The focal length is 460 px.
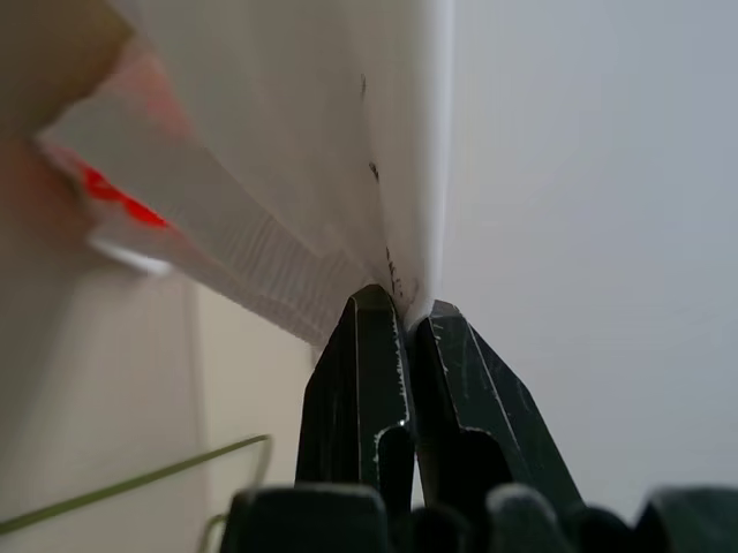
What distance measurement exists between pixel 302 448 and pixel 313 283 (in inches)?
2.20

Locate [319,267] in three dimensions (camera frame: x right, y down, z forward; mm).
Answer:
(-10, -1, 110)

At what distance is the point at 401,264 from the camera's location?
2.97 inches

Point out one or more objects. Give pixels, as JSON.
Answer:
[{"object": "cloth", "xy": [232, 128]}, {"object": "wire hanger", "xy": [128, 487]}]

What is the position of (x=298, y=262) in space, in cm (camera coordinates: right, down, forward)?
(-1.6, -0.3, 11.5)

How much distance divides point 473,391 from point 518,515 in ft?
0.06

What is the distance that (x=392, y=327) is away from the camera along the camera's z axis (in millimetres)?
70

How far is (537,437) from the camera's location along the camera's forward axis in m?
0.06

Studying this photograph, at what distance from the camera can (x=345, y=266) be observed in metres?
0.10

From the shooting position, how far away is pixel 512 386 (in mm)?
64

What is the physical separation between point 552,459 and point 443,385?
0.02 m

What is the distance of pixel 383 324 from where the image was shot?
0.07 meters

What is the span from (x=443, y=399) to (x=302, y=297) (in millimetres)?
60

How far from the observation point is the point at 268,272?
121 mm

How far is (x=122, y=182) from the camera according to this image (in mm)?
149
